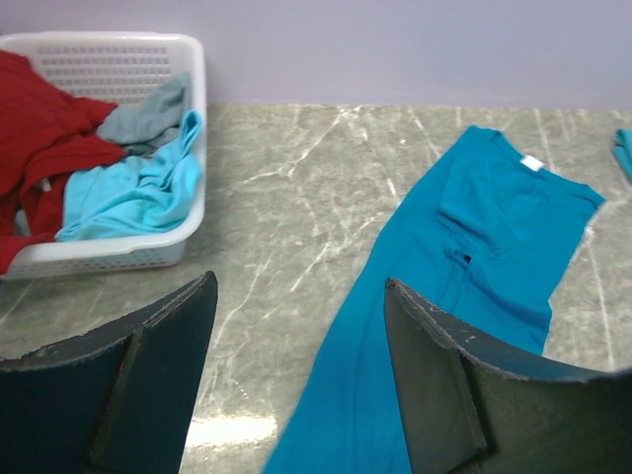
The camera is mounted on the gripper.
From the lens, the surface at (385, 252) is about 18.8 in away.
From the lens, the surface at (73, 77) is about 20.8 in away.
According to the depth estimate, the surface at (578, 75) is 25.6 in from the camera.
